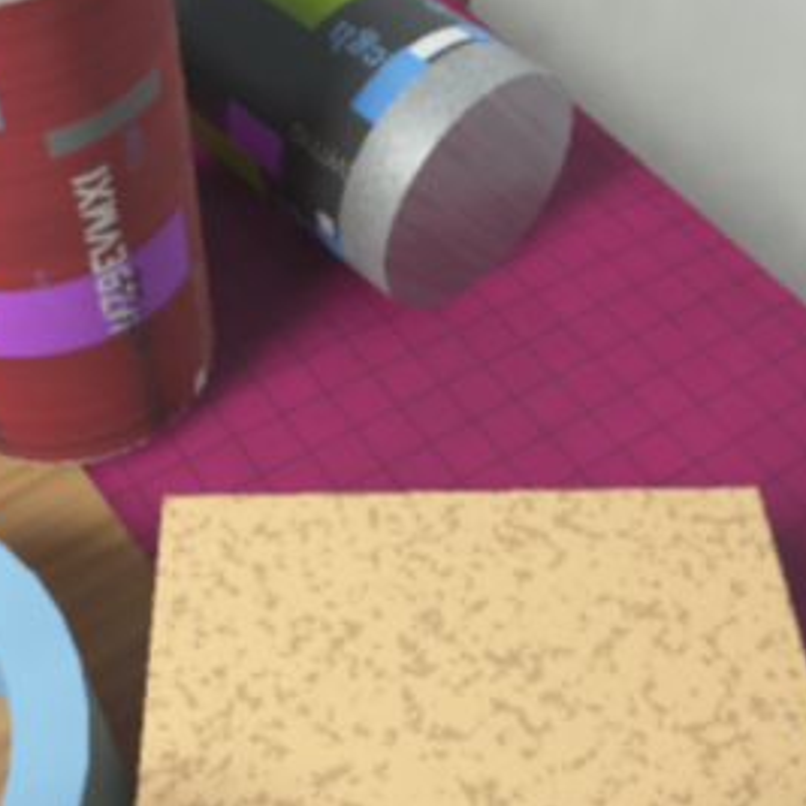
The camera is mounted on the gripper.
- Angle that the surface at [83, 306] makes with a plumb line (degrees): 0
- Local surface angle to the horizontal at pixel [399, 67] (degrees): 18
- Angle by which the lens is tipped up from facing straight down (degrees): 37
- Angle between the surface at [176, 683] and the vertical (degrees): 90
